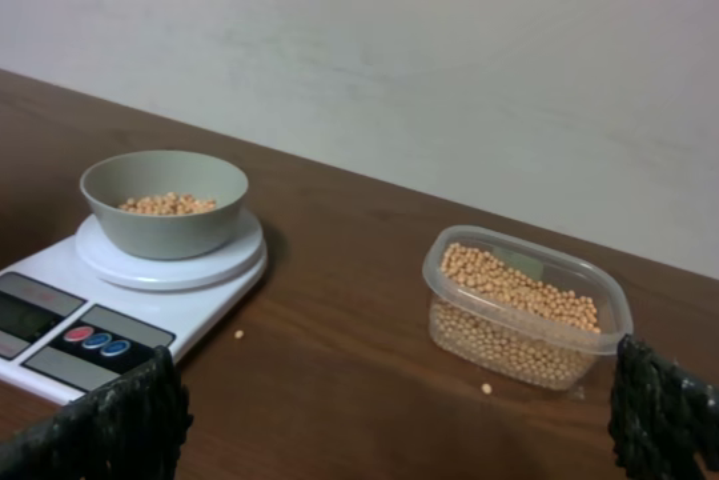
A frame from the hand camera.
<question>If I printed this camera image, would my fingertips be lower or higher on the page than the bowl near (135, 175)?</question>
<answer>lower</answer>
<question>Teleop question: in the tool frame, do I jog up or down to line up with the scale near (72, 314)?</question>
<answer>down</answer>
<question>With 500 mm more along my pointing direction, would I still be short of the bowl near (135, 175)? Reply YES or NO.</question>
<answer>NO</answer>
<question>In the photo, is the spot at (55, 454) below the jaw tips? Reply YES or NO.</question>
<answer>YES</answer>
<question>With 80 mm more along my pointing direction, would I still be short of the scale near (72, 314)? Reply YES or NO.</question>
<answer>YES</answer>
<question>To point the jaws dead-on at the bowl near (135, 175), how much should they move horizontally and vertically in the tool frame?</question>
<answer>22.1 cm left / 3.3 cm down</answer>
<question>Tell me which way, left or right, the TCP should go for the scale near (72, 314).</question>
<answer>left</answer>
